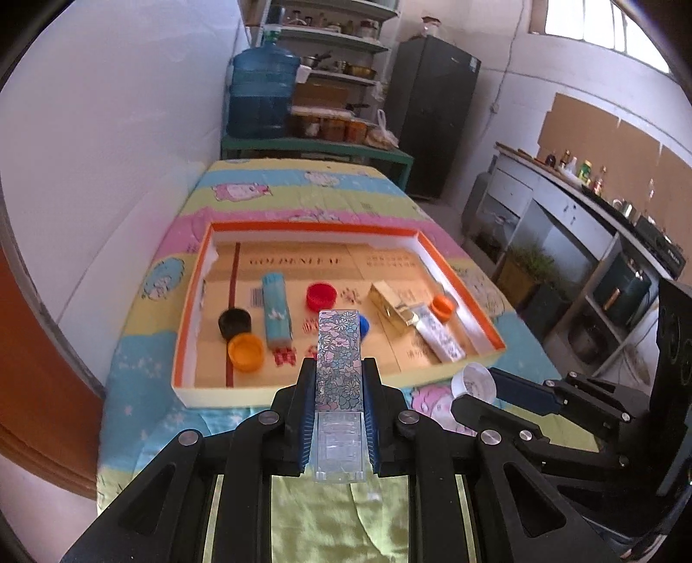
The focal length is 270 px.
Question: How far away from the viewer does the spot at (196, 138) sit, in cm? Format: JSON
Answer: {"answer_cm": 46}

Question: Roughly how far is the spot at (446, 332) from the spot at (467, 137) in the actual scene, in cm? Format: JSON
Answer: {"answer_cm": 242}

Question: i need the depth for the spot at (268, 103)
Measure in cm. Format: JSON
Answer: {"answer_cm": 80}

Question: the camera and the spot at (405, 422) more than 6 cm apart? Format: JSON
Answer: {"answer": true}

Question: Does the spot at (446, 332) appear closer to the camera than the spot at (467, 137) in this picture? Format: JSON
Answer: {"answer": true}

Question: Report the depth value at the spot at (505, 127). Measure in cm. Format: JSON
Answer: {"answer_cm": 153}

